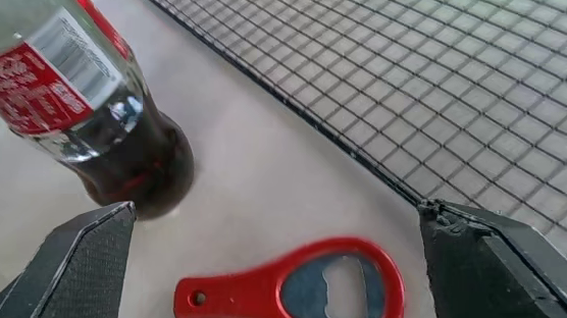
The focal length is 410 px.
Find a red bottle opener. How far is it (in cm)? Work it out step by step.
Position in the image: (277, 299)
Edges: (174, 295), (404, 295)
Size in the image = 404 − 174 = 230 px
Real size ≈ 9.1 cm
Distance from the camera = focal length × real size ÷ size in the image = 410 × 9.1 ÷ 230 = 16.2 cm
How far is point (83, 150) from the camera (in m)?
0.165
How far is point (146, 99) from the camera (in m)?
0.180
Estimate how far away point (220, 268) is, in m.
0.176
